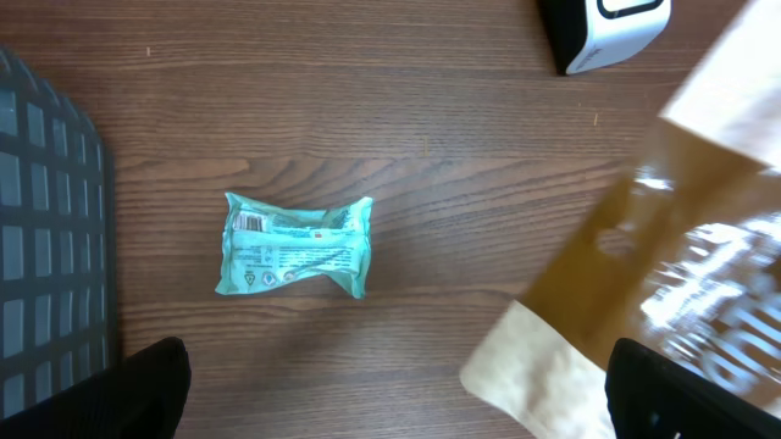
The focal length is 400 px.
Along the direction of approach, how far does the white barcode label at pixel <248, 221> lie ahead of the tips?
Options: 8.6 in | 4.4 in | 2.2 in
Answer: 8.6 in
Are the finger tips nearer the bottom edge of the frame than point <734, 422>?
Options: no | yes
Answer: no
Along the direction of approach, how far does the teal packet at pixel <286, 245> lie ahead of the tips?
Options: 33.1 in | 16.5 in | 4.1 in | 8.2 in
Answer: 8.2 in
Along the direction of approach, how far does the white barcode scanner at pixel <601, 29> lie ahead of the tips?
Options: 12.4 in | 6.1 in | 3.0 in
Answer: 12.4 in
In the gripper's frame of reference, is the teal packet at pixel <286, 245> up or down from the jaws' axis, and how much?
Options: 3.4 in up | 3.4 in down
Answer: 3.4 in down
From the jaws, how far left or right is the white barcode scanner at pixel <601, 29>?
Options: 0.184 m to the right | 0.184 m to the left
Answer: 0.184 m to the right
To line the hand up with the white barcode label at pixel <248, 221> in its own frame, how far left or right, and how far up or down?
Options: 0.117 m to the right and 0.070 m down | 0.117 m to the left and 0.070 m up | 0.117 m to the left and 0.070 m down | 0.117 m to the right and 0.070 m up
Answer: 0.117 m to the left and 0.070 m down
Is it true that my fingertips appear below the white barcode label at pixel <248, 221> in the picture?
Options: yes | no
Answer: yes
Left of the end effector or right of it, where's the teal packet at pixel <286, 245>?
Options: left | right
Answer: left
